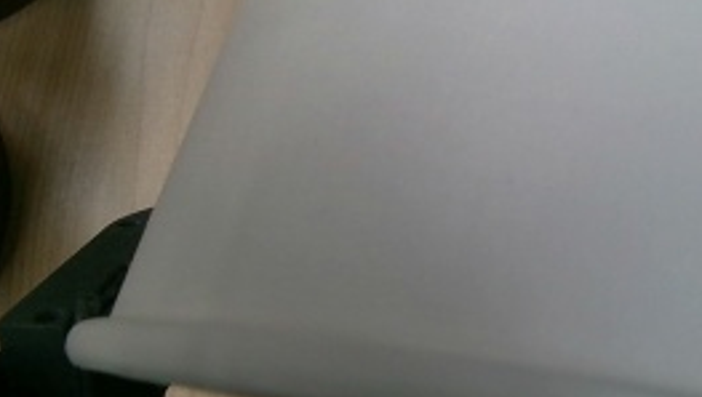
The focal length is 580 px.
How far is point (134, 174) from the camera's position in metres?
0.18

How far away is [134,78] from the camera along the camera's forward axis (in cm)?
18.3

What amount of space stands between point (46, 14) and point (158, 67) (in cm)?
3.7

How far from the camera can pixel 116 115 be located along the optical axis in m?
0.18

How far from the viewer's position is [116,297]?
6.3 centimetres

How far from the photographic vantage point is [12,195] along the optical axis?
16.9 centimetres

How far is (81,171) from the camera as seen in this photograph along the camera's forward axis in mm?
173

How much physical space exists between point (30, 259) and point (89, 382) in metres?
0.13

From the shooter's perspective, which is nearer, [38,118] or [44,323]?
[44,323]

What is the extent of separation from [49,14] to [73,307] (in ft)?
0.50

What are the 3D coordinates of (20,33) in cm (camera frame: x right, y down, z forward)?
(-9.9, -5.0, 17.9)

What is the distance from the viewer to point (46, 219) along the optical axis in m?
0.17

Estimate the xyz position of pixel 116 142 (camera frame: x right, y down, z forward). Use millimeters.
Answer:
(-70, -17, 177)

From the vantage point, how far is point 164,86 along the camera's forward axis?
183mm

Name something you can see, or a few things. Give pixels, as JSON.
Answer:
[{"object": "cup", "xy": [527, 174]}]

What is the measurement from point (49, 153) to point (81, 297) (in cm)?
12.8
